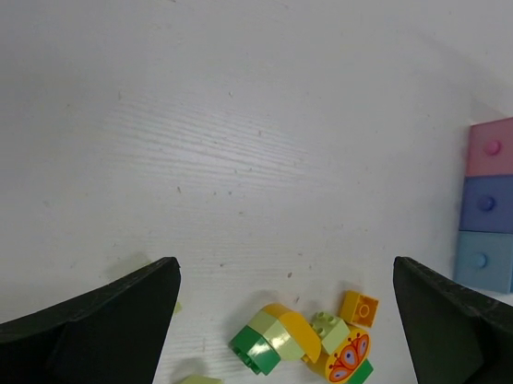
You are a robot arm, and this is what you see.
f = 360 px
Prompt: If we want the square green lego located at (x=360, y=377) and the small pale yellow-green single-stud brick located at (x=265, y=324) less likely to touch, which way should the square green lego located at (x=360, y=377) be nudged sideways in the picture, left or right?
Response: Right.

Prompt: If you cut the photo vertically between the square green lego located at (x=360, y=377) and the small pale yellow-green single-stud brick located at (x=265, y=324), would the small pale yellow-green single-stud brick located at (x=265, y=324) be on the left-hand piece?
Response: Yes.

